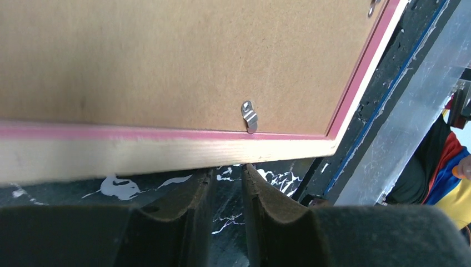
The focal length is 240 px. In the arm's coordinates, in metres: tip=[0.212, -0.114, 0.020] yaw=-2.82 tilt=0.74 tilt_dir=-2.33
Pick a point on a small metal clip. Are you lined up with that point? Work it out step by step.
Small metal clip: pixel (249, 114)
Where the gripper would land if lowered straight down: (227, 164)
Offset right in the picture ≈ 0.021 m
Offset up in the picture ≈ 0.026 m
Picture right, in the arm's axes = (cos(yaw), sin(yaw)) = (cos(-2.82), sin(-2.82)) = (-0.949, -0.316)
Picture up, in the arm's axes = (-sin(yaw), cos(yaw)) = (0.316, -0.949)
Move = offset right × picture right + offset up × picture up = 0.021 × (-0.949, -0.316) + 0.026 × (0.316, -0.949) = (-0.012, -0.031) m
New position = tip + move = (0.212, -0.114) + (-0.012, -0.031) = (0.200, -0.145) m
Distance to move = √((-0.012)² + (-0.031)²) = 0.033 m
Lined up (within 0.02 m)? 0.033 ≥ 0.02, so no
